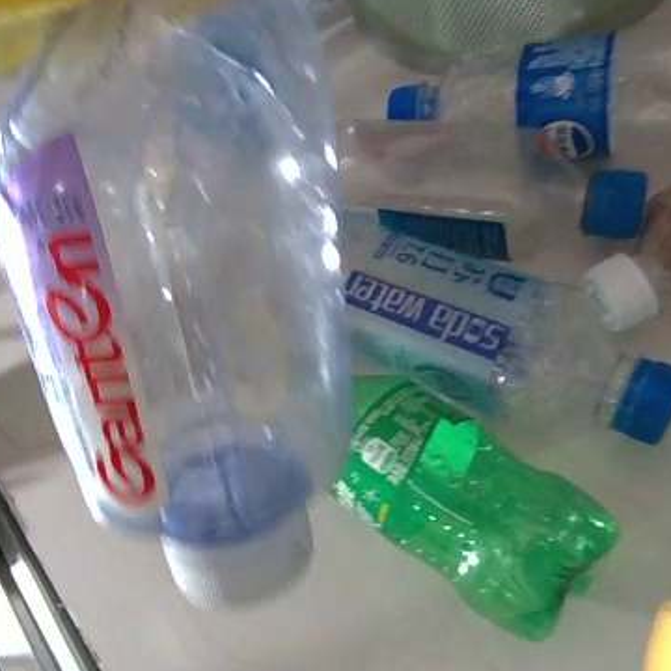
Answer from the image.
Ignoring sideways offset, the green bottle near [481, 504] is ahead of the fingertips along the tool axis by 15.0 centimeters.
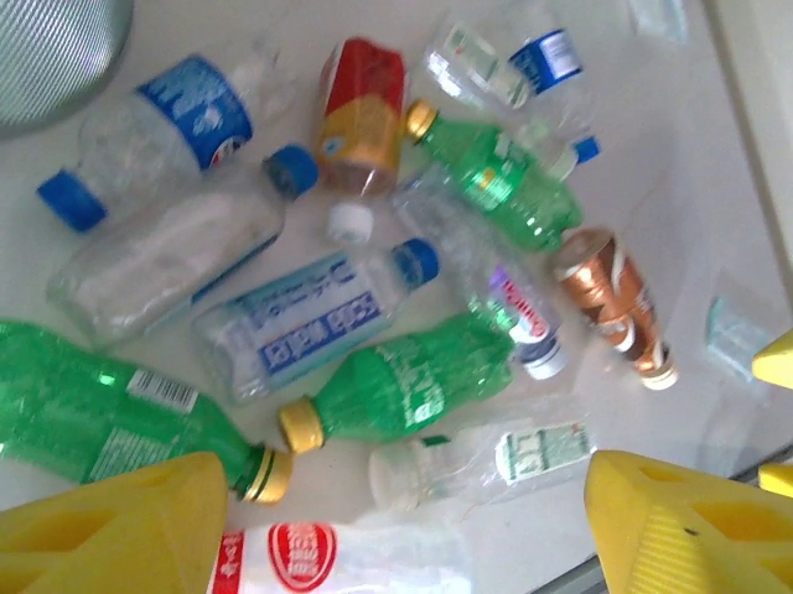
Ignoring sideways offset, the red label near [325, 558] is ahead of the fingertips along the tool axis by 10.1 centimeters.
